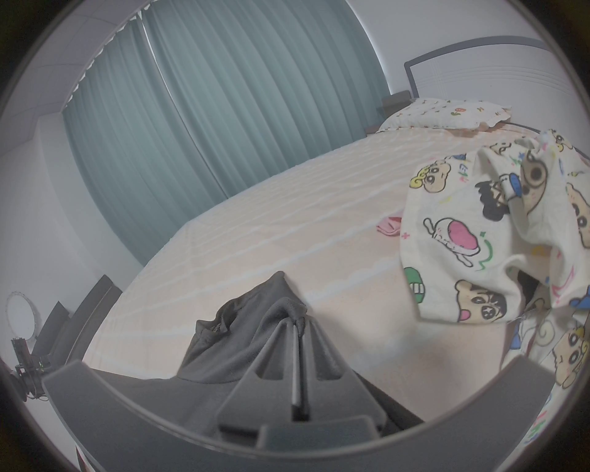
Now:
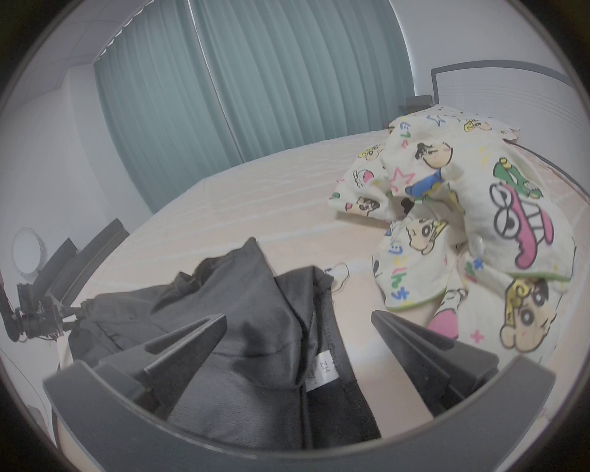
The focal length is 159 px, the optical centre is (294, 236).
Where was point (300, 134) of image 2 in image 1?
[283, 158]
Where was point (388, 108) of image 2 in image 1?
[366, 112]
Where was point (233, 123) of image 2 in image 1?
[209, 158]
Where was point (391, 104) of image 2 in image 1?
[369, 108]
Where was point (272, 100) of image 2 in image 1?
[246, 127]
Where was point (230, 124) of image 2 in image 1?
[206, 160]
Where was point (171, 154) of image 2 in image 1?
[150, 200]
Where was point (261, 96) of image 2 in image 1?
[234, 124]
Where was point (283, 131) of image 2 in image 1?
[264, 157]
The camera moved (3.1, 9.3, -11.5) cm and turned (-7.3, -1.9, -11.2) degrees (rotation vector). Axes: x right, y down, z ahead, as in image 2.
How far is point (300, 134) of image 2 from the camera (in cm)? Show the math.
Match in image 1: (283, 158)
Lens distortion: too large to triangulate
Estimated depth ≈ 120.3 cm
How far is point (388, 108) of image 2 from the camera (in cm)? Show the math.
Match in image 1: (366, 112)
Lens distortion: too large to triangulate
Estimated depth ≈ 105.9 cm
